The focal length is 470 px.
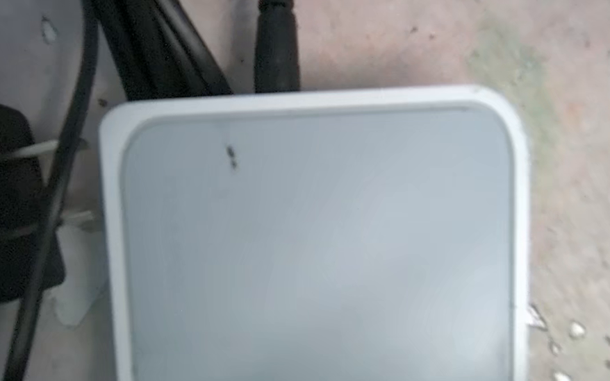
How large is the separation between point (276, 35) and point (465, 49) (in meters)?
0.041

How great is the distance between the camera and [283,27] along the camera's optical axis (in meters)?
0.087

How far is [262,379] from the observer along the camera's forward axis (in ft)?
0.252

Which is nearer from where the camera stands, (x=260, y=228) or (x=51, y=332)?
(x=260, y=228)

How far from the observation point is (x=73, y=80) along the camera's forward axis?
0.100 meters

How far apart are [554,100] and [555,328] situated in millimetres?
45

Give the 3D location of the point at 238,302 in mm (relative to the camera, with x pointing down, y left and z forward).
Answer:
(18, 12, 77)

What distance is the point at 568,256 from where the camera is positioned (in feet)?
0.333

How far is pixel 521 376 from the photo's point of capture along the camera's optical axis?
78 mm

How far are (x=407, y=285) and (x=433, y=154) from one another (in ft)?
0.067

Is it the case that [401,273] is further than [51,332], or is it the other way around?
[51,332]

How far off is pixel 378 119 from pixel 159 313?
0.047 metres

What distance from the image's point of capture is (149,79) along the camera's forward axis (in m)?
0.084

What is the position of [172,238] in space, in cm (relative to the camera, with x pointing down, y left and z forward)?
(0.8, 2.3, 7.7)

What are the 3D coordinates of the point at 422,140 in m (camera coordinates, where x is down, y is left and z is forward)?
(-0.007, -0.019, 0.079)

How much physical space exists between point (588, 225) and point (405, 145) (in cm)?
5.1

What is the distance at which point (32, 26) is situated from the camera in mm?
100

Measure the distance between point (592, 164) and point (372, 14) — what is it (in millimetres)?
54

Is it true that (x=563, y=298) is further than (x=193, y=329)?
Yes

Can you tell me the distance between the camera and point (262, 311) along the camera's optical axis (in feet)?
0.253

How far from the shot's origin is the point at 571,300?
0.332 feet
